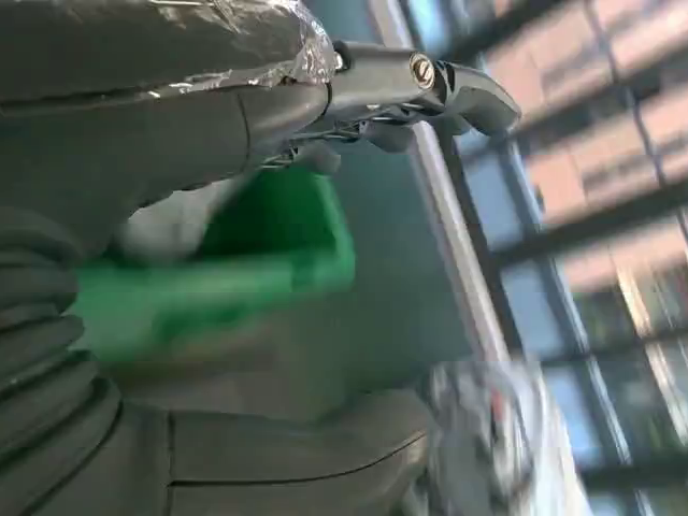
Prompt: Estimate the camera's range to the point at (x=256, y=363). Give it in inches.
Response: 13.6 in

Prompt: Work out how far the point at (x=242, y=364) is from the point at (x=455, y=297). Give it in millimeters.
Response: 447 mm

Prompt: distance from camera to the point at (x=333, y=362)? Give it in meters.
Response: 0.440 m

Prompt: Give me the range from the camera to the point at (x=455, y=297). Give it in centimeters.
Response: 71.0 cm

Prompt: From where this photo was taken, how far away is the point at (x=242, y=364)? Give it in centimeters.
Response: 33.5 cm

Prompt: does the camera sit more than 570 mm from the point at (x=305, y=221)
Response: no

